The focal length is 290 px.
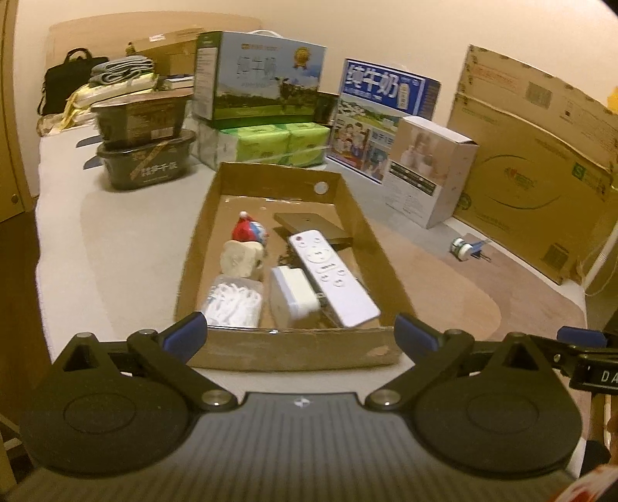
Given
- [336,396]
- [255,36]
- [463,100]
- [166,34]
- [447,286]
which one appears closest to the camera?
[336,396]

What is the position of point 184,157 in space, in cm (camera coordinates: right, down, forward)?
(-23.0, -17.0, 51.4)

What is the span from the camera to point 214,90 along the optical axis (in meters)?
0.464

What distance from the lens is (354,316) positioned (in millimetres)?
260

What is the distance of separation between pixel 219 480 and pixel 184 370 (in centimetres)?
3.9

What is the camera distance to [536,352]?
6.4 centimetres

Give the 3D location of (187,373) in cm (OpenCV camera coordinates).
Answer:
(-3.1, 3.5, 6.8)

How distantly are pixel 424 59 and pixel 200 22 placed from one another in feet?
3.987

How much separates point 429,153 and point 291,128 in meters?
0.293

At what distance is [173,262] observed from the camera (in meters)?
0.339

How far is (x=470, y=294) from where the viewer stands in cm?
38.0

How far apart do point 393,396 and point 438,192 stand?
0.489m

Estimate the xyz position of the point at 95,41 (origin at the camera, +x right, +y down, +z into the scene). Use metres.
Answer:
(-0.987, -0.971, 0.840)

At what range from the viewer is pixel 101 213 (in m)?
0.393

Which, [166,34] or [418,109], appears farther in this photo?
[166,34]

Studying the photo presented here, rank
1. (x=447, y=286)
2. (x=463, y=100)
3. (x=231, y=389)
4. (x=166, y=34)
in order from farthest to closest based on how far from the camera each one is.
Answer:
1. (x=166, y=34)
2. (x=463, y=100)
3. (x=447, y=286)
4. (x=231, y=389)

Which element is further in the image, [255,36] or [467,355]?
[255,36]

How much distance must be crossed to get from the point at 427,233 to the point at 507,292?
7.47 inches

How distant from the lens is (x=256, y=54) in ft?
1.530

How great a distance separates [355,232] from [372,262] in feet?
0.240

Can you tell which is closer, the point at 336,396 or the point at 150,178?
the point at 336,396

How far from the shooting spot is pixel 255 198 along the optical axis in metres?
0.495

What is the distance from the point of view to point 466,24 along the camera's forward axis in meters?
0.775
